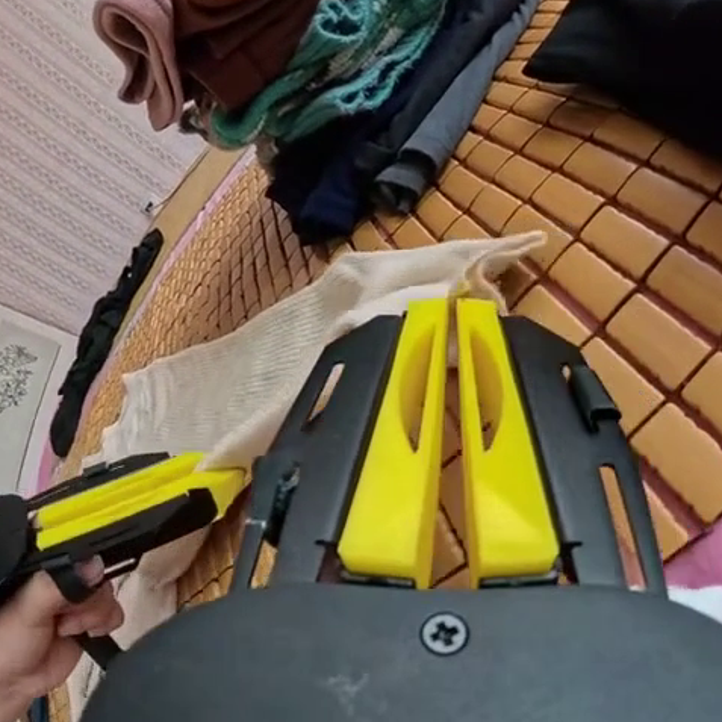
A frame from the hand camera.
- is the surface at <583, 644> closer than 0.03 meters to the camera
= nope
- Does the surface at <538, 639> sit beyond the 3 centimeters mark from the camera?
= yep
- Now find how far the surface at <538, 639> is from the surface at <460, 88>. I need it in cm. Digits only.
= 31.2
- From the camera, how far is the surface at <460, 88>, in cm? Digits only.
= 25.4
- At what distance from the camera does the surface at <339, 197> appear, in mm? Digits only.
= 301
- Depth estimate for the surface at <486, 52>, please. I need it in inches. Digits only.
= 10.1
